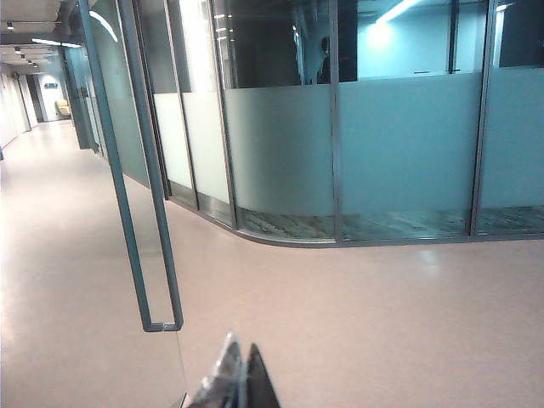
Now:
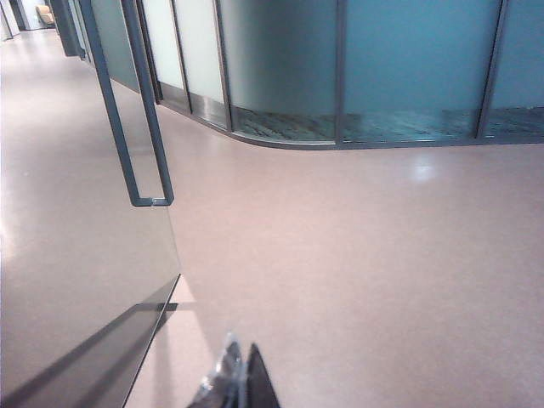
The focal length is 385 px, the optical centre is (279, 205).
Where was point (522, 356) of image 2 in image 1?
out of view
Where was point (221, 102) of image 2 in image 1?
[227, 203]
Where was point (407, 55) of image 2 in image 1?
[398, 162]
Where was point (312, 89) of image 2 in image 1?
[312, 192]
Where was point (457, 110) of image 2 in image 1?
[449, 210]
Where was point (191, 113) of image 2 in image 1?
[198, 210]
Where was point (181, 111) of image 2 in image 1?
[188, 207]
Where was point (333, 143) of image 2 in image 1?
[334, 241]
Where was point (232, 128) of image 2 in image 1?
[237, 226]
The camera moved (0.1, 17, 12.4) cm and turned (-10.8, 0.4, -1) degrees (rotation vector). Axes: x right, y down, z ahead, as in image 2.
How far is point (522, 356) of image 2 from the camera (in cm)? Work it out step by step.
In image 1: out of view, so can't triangulate
Depth ≈ 107.7 cm
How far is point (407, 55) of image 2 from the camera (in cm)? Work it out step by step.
In image 1: (398, 162)
Lens distortion: small
Without the rotation = (398, 162) rotated by (10.8, -0.4, 1) degrees = (401, 88)
Shift in y = 88 - 55 = 33 px
Pixels from centre = 88 - 205 = -117 px
Depth = (focal length × move down - pixels from centre × move ahead) / shift = (385 × 17 - (-117) × 12.4) / 33 = (6545 - (-1450.8)) / 33 = 7995.8 / 33 = 242.3 cm
